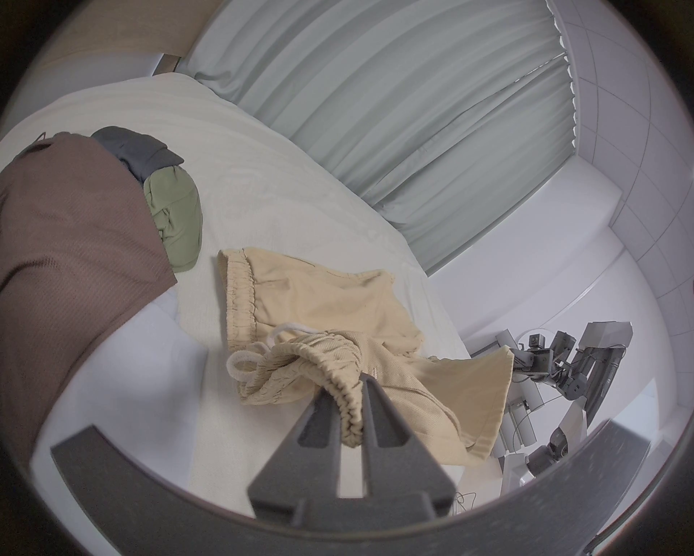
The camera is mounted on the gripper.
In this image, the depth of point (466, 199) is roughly 145.8 centimeters.
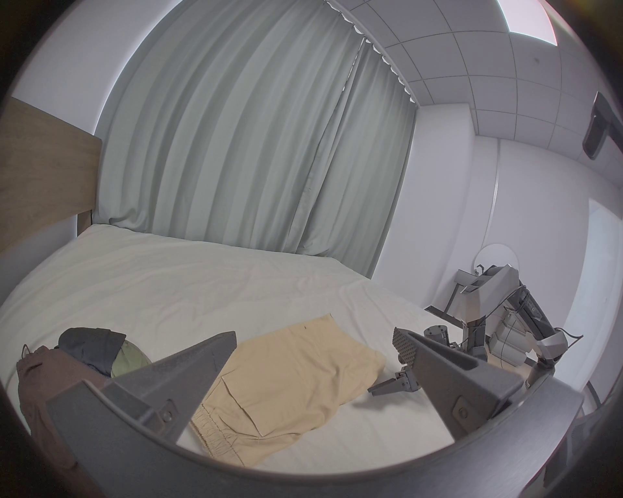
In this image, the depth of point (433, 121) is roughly 167.4 centimeters.
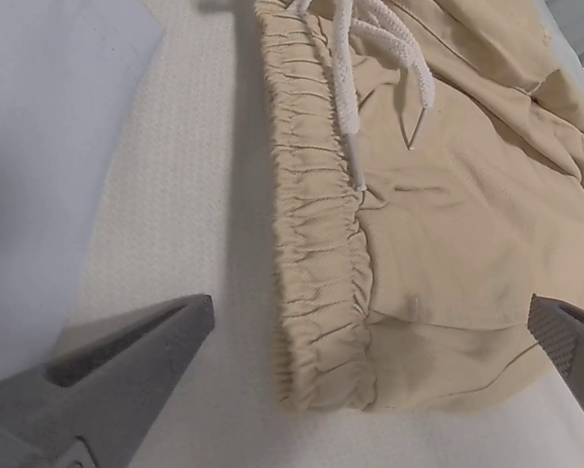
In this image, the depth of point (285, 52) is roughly 11.2 centimeters.
